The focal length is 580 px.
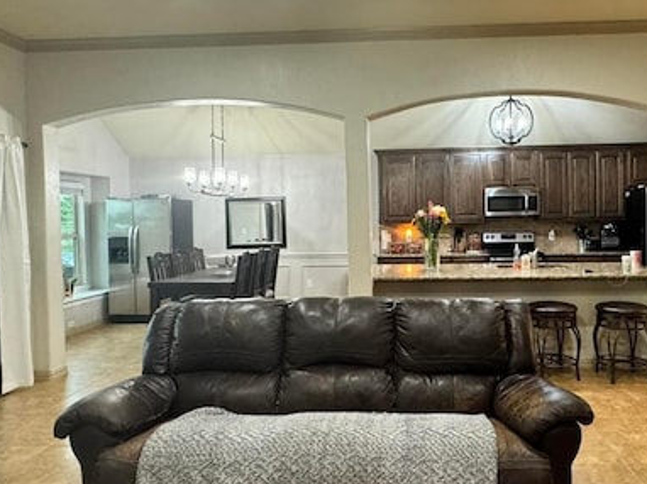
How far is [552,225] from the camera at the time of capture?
314 inches

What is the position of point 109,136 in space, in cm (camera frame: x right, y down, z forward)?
(-299, -150, 852)

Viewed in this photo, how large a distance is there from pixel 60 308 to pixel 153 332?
2.80 metres

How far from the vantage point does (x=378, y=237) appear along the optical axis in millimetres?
8306

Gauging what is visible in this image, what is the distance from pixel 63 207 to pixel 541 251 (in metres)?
6.46

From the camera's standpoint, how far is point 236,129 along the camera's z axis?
8.32 m

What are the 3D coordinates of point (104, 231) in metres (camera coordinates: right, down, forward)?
(-2.99, -0.16, 8.36)

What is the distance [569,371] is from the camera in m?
4.87

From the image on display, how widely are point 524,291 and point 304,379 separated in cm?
276

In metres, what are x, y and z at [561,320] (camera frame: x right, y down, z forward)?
(2.00, 0.66, 4.68)

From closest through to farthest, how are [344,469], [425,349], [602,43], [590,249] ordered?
[344,469], [425,349], [602,43], [590,249]

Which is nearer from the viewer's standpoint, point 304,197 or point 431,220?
point 431,220

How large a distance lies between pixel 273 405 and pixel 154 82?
3314 millimetres

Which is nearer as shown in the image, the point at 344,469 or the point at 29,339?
the point at 344,469

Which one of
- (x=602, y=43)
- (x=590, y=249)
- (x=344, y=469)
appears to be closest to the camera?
(x=344, y=469)

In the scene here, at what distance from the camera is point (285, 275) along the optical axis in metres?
8.77

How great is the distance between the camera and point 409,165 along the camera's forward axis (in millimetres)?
8011

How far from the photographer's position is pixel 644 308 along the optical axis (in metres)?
4.47

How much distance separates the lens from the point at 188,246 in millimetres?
8739

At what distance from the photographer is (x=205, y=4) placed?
429cm

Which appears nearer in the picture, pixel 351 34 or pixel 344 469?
pixel 344 469

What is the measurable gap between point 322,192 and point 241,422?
629cm

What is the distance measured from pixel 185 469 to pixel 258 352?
78cm
